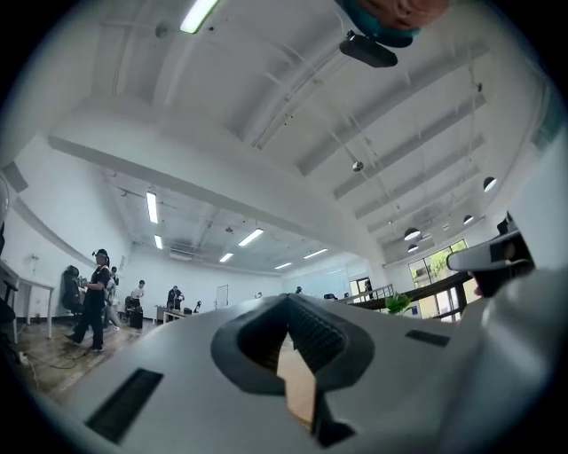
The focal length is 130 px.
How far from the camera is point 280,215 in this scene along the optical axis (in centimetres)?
183.1

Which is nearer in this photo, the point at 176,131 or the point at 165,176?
the point at 165,176

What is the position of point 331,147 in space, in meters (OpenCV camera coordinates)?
(0.940, -1.593, 2.360)

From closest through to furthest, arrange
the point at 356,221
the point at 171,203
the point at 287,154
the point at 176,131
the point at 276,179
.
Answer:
the point at 176,131, the point at 276,179, the point at 287,154, the point at 171,203, the point at 356,221

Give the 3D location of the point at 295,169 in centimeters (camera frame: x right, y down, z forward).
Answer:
(25.4, -125.4, 277.3)

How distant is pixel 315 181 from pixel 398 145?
2.30m

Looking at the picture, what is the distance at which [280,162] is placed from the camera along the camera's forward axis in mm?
2448

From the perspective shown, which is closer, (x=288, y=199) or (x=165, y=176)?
(x=165, y=176)

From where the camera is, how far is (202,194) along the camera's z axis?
50.24 inches

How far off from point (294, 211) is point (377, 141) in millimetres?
2507

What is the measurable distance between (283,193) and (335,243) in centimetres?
160.8

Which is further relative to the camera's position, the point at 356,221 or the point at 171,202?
the point at 356,221

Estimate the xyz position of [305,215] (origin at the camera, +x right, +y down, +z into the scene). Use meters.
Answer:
(0.372, -0.198, 2.294)

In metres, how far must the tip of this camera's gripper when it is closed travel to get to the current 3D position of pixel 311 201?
2.65

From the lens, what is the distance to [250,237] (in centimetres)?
357.4

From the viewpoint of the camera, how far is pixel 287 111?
1.63 meters

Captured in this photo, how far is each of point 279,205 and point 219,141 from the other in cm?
126.6

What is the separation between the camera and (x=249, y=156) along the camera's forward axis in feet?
6.24

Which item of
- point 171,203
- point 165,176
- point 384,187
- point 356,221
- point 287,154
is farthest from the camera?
point 356,221

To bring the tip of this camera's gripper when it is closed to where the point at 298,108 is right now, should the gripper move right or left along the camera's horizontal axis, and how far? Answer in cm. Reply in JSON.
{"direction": "right", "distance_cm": 20.2}

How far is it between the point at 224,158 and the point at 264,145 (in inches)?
32.91

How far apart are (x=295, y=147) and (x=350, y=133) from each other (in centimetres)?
110.2

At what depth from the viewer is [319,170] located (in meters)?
2.99

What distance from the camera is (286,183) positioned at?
2.27m

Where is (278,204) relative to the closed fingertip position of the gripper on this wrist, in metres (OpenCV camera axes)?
(-0.095, -0.383, 1.792)

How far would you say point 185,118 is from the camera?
51.62 inches
